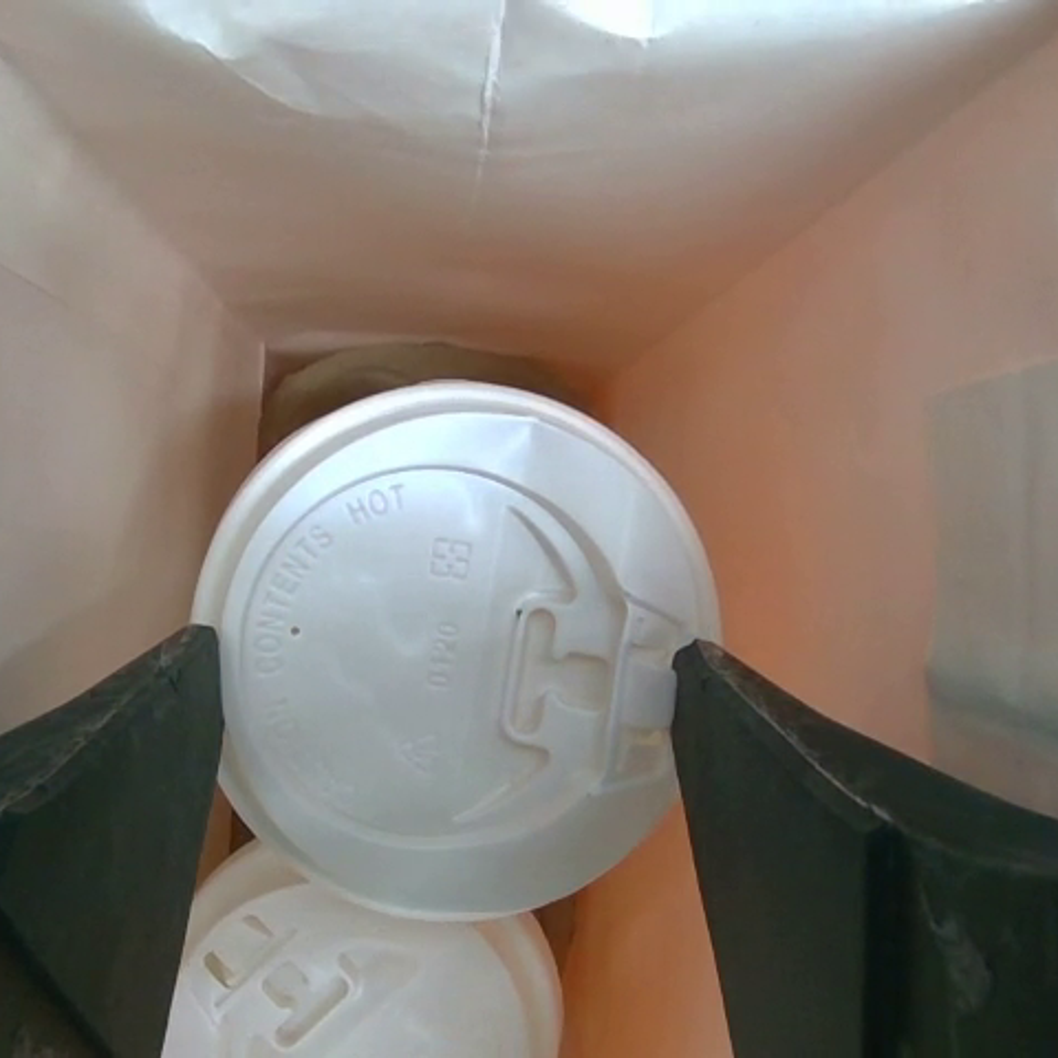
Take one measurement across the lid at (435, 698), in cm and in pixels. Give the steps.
Real size ~ 8.3 cm
Edges: (382, 909), (513, 390)
Size in the image = sqrt((513 - 382)**2 + (909 - 390)**2) = 535 px
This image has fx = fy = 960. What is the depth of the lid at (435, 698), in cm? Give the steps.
Depth = focal length * real size / size in the image = 960 * 8.3 / 535 = 14.9 cm
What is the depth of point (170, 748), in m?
0.120
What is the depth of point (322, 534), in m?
0.146
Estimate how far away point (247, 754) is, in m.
0.145
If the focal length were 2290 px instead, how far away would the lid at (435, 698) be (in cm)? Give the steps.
Depth = focal length * real size / size in the image = 2290 * 8.3 / 535 = 35.5 cm
